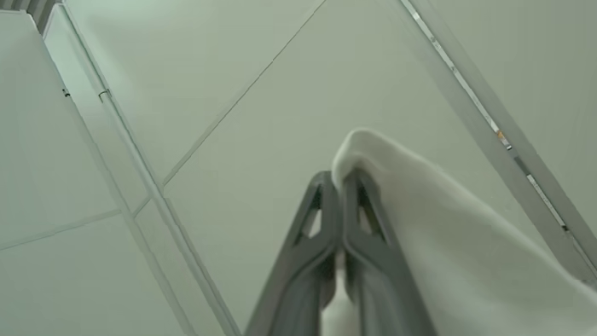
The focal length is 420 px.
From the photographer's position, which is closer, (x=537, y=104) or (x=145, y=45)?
(x=537, y=104)

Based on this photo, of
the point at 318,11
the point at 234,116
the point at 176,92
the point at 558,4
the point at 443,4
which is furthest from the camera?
the point at 176,92

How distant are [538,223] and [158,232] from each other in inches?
41.32

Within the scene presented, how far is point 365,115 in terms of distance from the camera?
0.865 meters

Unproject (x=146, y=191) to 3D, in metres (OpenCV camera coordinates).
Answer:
(-0.467, 0.072, 1.336)

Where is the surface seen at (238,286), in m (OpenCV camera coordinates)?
(-0.168, 0.336, 1.220)

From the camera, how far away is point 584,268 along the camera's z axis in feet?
2.254

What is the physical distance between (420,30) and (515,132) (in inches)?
10.01

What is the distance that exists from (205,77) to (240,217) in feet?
1.290

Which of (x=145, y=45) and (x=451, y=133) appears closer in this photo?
(x=451, y=133)

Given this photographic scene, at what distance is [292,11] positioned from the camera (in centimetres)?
93.5

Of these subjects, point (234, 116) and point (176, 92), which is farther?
point (176, 92)

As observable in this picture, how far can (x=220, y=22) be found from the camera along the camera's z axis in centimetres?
107.5

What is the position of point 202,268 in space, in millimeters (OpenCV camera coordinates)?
(-283, 298, 1290)

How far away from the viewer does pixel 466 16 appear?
0.712 metres

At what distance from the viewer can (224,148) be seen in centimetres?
114.0

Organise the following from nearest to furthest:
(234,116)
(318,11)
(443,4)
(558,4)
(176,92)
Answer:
(558,4)
(443,4)
(318,11)
(234,116)
(176,92)

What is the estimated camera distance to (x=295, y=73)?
95.0cm

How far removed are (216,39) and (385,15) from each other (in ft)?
1.599

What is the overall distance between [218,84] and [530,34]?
752 millimetres

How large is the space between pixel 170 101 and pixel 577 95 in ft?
3.363

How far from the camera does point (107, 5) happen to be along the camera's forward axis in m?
1.290

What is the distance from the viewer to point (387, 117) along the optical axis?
83.8 centimetres
